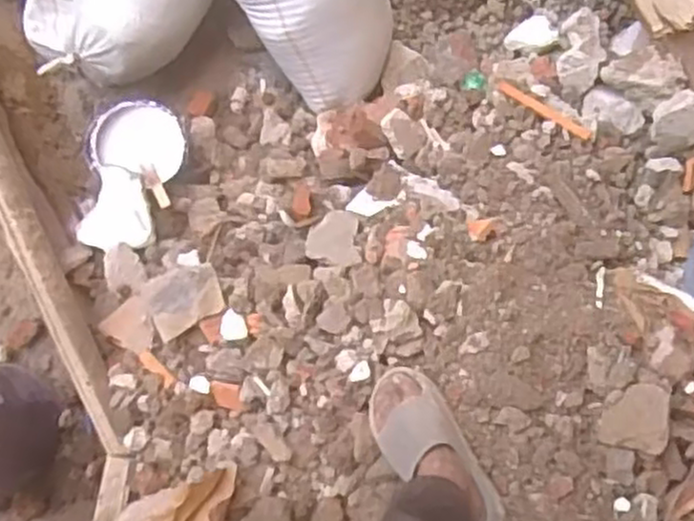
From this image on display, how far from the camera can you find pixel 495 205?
1.312 m

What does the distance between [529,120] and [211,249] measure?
0.640 meters

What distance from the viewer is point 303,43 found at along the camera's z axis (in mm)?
1410

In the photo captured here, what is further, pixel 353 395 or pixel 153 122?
pixel 153 122

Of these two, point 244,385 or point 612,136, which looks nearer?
point 244,385

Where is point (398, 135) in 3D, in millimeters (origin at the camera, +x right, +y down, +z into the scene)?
(101, -241, 1456)

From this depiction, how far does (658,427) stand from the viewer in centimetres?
104.6

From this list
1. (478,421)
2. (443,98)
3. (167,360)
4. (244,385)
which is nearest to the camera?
(478,421)

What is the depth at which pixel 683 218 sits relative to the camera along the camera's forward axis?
1.363 metres

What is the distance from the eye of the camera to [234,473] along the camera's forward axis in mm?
1175

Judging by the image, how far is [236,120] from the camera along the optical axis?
1.635m

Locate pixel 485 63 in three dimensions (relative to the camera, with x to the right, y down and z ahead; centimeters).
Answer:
(28.7, -40.9, 154.1)

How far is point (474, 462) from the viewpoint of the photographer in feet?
3.469

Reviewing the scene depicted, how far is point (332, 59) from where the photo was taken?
4.729 ft

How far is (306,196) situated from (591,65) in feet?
1.984

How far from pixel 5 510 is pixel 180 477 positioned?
20.66 inches

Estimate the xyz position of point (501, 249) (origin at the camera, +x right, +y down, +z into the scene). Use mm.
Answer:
(255, -18, 1231)

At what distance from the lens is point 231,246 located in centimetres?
140.4

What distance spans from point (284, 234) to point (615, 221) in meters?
0.588

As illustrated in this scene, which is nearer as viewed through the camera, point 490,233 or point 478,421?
point 478,421

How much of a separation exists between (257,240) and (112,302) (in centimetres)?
31.6

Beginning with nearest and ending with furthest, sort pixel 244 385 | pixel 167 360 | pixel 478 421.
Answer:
pixel 478 421 < pixel 244 385 < pixel 167 360

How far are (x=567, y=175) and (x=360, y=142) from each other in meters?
0.398
